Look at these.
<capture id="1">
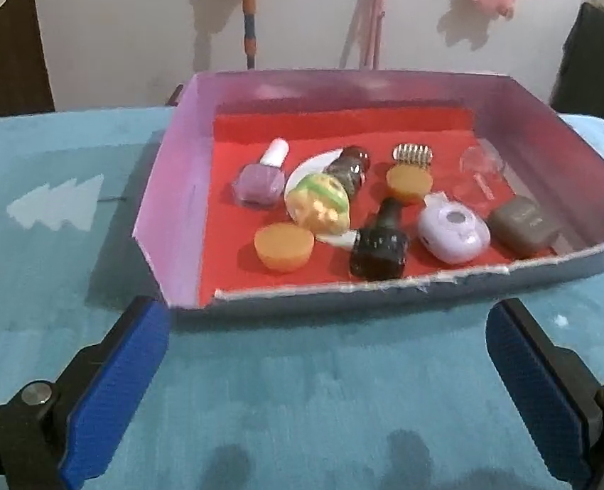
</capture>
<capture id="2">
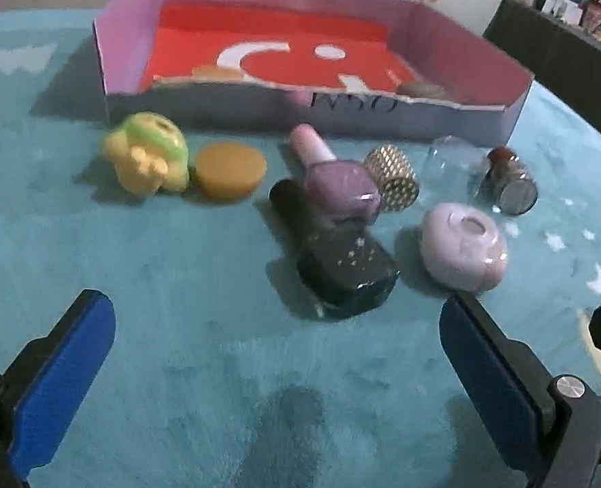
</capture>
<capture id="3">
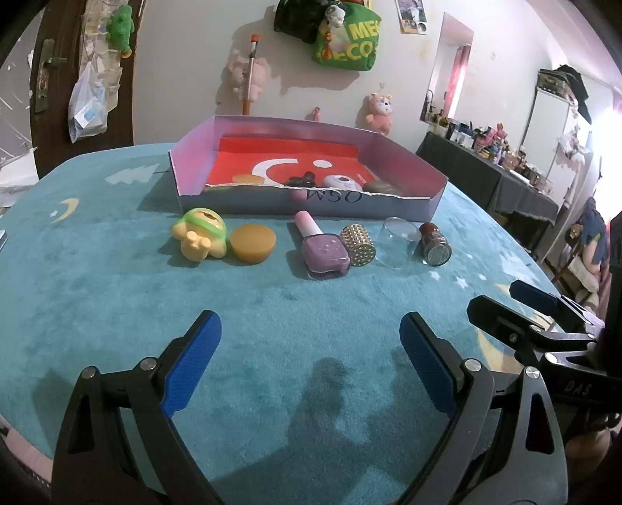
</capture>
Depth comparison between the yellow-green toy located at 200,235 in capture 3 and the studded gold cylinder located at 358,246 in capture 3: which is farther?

The studded gold cylinder, by depth.

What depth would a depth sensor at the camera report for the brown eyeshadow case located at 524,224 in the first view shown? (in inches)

The camera is 11.4 inches from the brown eyeshadow case located at 524,224 in the first view shown.

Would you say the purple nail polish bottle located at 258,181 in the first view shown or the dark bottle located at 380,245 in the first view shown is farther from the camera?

The purple nail polish bottle is the farther one.

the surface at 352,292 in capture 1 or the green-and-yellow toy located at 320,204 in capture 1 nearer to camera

Going with the surface at 352,292 in capture 1.

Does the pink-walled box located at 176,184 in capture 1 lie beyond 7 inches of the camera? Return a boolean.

true

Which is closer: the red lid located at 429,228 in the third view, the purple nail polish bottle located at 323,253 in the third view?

The purple nail polish bottle is closer.

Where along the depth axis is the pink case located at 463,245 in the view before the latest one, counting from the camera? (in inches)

It's 7.3 inches away.

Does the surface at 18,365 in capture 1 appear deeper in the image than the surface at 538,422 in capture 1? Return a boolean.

true

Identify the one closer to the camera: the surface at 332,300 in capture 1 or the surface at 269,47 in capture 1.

I'd say the surface at 332,300 in capture 1.

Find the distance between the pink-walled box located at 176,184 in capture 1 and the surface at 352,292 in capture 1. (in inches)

roughly 5.8 inches

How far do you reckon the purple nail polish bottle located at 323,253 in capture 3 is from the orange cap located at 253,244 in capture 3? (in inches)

That's roughly 2.2 inches.

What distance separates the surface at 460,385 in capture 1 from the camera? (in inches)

About 8.8 inches from the camera.

